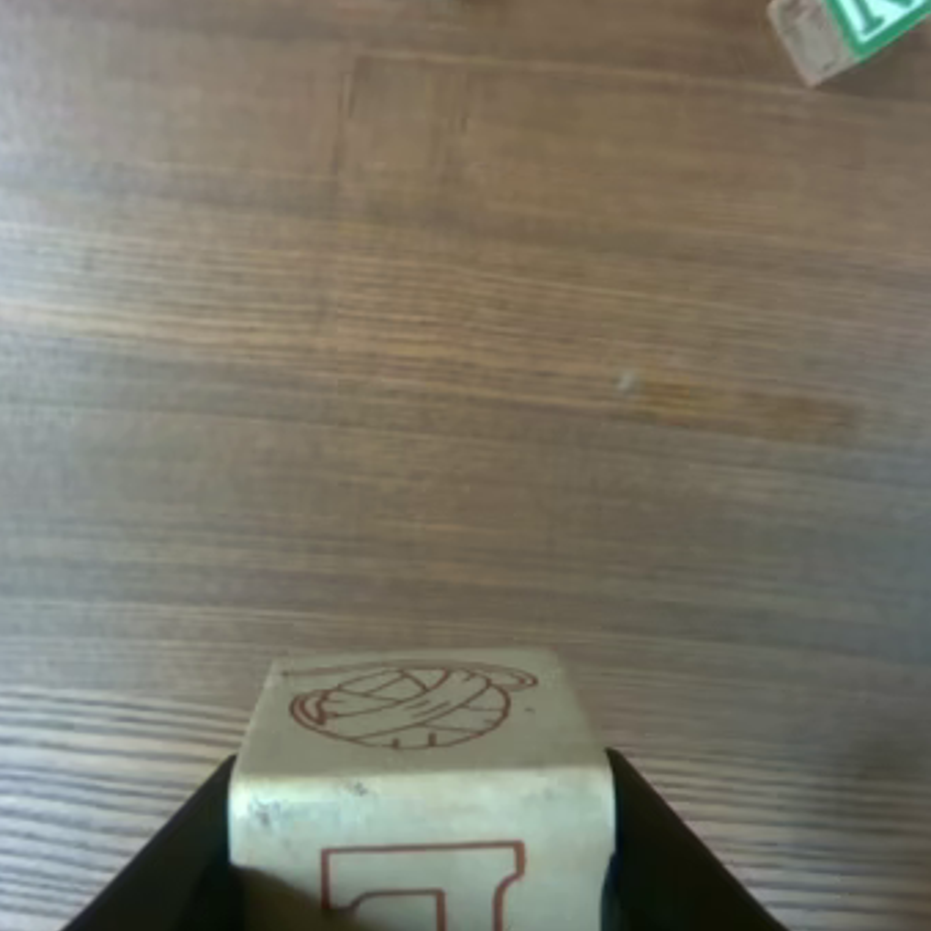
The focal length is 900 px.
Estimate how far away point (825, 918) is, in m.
0.341
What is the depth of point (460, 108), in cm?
28.4
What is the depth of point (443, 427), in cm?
30.0
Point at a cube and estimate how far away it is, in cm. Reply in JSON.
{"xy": [421, 784], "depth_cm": 7.1}
